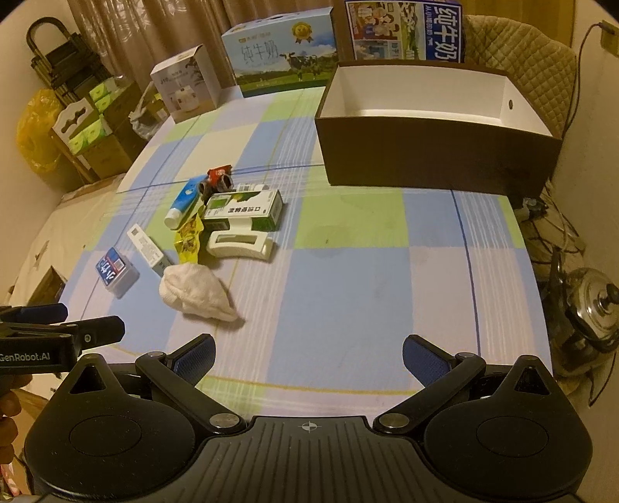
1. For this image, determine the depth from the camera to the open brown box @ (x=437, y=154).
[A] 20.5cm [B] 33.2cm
B
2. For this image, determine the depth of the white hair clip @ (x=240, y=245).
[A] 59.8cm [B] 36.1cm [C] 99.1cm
B
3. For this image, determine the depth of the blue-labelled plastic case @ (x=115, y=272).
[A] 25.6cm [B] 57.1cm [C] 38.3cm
C
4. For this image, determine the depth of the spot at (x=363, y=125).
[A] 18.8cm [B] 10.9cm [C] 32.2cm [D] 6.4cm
C
